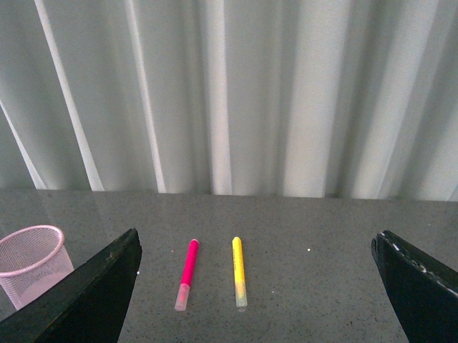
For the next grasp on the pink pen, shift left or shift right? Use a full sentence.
The lateral correction needed for the pink pen is to the left.

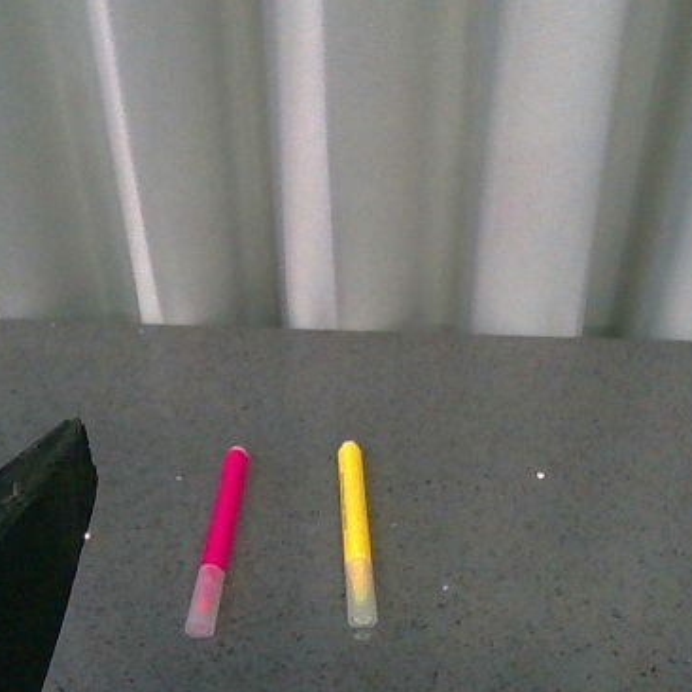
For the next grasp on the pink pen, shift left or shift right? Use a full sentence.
The lateral correction needed for the pink pen is to the left.

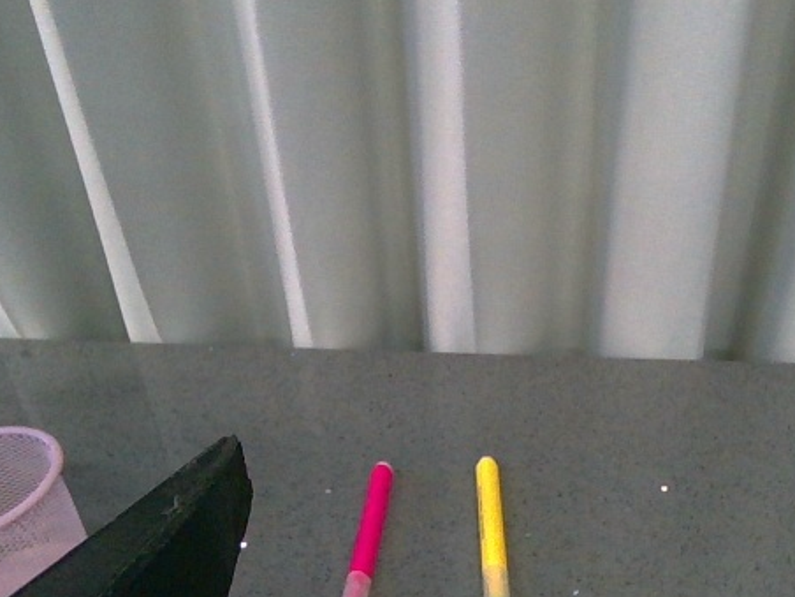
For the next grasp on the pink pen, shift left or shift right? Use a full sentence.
The lateral correction needed for the pink pen is to the left.

